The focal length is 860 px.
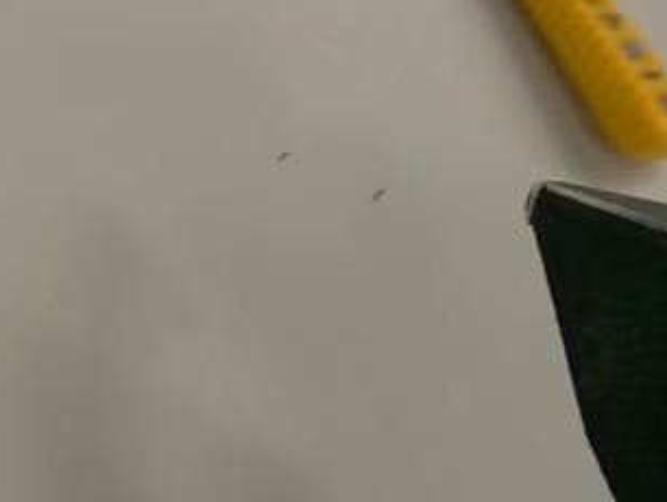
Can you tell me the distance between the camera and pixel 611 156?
18.6 cm

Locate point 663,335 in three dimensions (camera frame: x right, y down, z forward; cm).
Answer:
(2.8, 0.7, 7.9)

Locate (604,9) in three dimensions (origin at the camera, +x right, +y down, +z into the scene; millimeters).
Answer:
(59, -53, 199)

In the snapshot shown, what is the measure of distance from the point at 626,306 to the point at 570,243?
0.013 metres

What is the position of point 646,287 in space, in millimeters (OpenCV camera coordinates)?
(28, 3, 82)

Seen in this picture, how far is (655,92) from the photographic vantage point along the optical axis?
185mm

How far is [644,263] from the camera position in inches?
3.20

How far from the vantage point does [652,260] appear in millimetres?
80

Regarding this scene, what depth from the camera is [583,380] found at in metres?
0.095

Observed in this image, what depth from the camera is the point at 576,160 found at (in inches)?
7.26

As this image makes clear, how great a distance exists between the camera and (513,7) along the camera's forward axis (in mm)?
207

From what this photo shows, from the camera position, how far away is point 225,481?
13.0 cm

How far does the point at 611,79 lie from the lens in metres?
0.189
